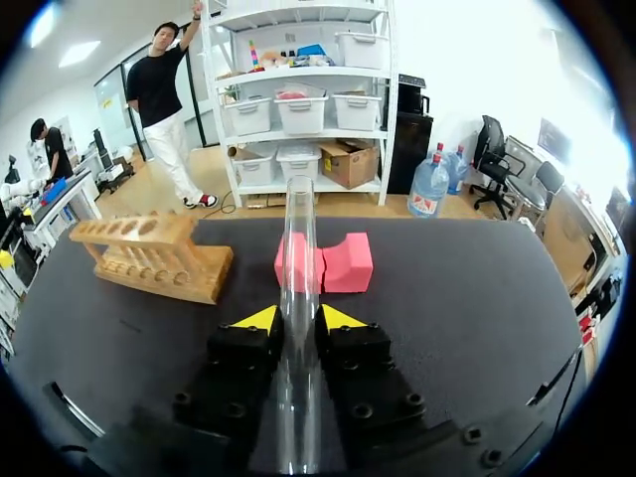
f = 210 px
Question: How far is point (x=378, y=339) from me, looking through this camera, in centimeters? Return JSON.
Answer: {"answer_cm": 7.2}

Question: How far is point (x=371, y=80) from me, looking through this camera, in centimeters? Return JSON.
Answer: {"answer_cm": 132.0}

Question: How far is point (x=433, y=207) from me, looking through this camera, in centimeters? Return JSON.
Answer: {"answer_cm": 130.6}

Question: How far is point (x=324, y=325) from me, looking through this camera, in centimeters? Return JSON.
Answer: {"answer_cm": 9.1}

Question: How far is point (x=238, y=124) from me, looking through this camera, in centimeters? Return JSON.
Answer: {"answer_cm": 119.5}

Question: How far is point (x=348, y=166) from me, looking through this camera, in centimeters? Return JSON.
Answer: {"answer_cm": 132.8}

